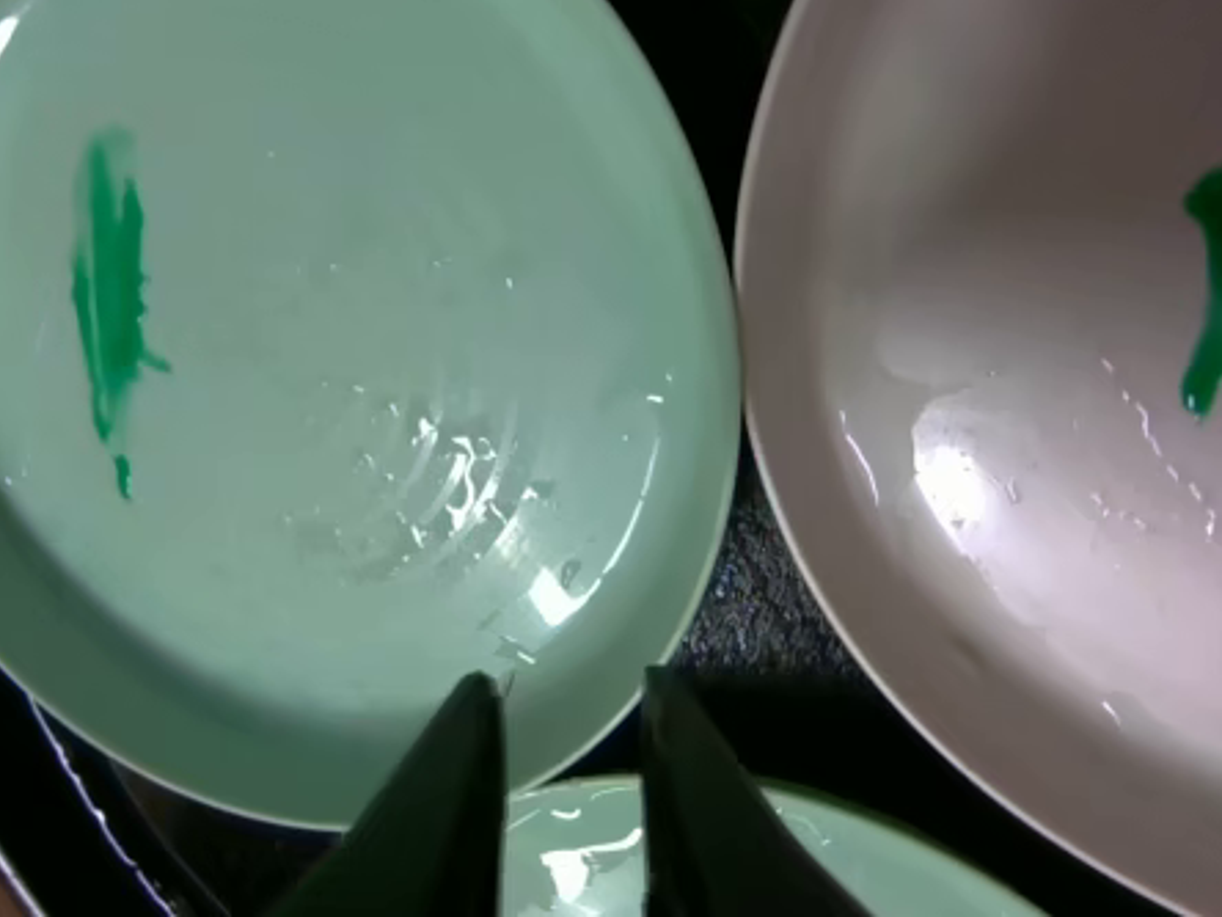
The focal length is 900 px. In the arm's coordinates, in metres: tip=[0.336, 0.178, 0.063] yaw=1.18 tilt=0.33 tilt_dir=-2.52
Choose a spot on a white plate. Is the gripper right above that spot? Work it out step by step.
White plate: pixel (1127, 585)
Spot straight below the gripper: (658, 534)
Gap right in the picture ≈ 0.073 m
Gap up in the picture ≈ -0.001 m
Picture right, in the arm's axes = (cos(yaw), sin(yaw)) = (cos(1.18), sin(1.18)) = (0.381, 0.925)
Picture up, in the arm's axes = (-sin(yaw), cos(yaw)) = (-0.925, 0.381)
Move = gap right * picture right + gap up * picture up = 0.073 * (0.381, 0.925) + (-0.001) * (-0.925, 0.381) = (0.029, 0.067) m
New position = tip + move = (0.336, 0.178) + (0.029, 0.067) = (0.365, 0.245) m
Distance to move = sqrt(0.029^2 + 0.067^2) = 0.073 m
Lined up (within 0.02 m)? 0.073 >= 0.02, so no
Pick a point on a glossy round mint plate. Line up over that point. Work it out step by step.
Glossy round mint plate: pixel (271, 271)
Spot straight below the gripper: (658, 534)
Gap right in the picture ≈ -0.075 m
Gap up in the picture ≈ 0.042 m
Picture right, in the arm's axes = (cos(yaw), sin(yaw)) = (cos(1.18), sin(1.18)) = (0.381, 0.925)
Picture up, in the arm's axes = (-sin(yaw), cos(yaw)) = (-0.925, 0.381)
Move = gap right * picture right + gap up * picture up = -0.075 * (0.381, 0.925) + 0.042 * (-0.925, 0.381) = (-0.067, -0.053) m
New position = tip + move = (0.336, 0.178) + (-0.067, -0.053) = (0.269, 0.125) m
Distance to move = sqrt((-0.067)^2 + (-0.053)^2) = 0.085 m
Already lined up (within 0.02 m)? 0.085 >= 0.02, so no
